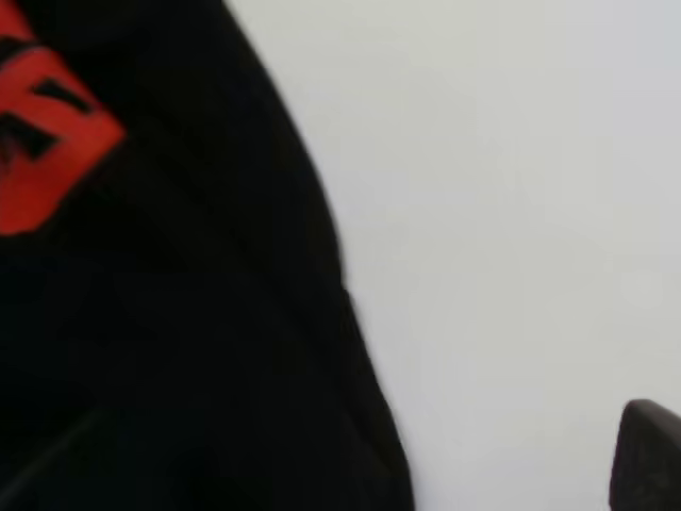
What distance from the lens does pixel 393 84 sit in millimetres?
194

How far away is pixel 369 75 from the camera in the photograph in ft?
0.626

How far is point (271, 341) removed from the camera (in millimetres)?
188

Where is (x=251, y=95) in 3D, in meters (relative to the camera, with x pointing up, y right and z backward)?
(0.046, -0.024, -0.181)

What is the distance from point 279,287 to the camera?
18.9 centimetres

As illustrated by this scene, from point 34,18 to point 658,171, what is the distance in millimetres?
207

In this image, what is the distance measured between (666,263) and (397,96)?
0.409 ft

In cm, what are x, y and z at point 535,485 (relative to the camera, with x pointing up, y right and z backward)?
(-8.0, 7.0, -23.0)

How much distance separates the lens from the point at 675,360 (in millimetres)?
249

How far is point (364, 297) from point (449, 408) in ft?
0.164

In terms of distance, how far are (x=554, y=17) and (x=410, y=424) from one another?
0.141 metres

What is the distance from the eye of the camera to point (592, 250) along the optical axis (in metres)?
0.228

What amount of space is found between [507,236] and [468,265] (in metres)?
0.017

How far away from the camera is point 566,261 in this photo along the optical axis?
224 millimetres

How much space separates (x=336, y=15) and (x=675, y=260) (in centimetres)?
15.5

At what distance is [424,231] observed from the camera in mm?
203

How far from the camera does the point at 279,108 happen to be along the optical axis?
18.4 cm

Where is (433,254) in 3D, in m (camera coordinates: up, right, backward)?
(0.002, 0.031, -0.206)
